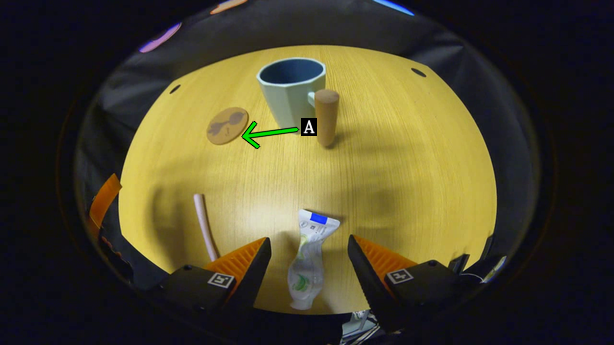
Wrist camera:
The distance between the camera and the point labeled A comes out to 196 mm.
